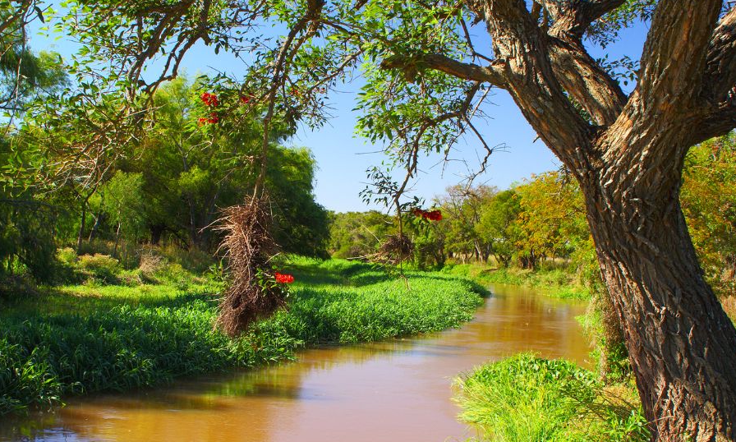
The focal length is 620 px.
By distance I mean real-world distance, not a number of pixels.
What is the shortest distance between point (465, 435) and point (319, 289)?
11997 mm

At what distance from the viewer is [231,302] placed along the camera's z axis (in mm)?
4523

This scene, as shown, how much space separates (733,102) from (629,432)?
2.32m

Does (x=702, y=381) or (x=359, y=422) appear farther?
(x=359, y=422)

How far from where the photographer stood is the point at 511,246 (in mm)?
36991

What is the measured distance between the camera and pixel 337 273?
34343mm

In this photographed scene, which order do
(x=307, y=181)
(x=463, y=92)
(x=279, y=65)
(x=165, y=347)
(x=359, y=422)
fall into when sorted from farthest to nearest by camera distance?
(x=307, y=181) → (x=165, y=347) → (x=359, y=422) → (x=463, y=92) → (x=279, y=65)

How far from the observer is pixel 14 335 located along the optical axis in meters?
7.51

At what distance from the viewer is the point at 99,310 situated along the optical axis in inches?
392

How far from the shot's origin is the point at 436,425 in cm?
763

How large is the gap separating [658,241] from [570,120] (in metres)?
0.85

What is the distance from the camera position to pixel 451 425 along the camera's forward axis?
298 inches

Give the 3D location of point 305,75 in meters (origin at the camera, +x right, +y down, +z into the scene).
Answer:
(-0.55, -1.30, 5.48)

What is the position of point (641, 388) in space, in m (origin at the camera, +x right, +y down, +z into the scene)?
(1.71, 1.05, 3.88)

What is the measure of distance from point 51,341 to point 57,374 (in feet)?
1.57

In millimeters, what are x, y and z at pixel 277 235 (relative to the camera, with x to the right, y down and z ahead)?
(-761, 121, 5138)

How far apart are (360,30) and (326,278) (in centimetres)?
2484

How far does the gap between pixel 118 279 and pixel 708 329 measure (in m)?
16.3

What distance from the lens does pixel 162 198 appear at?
88.2 ft

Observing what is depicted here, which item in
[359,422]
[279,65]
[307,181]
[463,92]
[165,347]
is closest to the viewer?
[279,65]

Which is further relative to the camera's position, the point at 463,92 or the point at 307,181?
the point at 307,181

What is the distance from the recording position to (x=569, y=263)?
34984 mm

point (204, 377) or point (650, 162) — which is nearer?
point (650, 162)
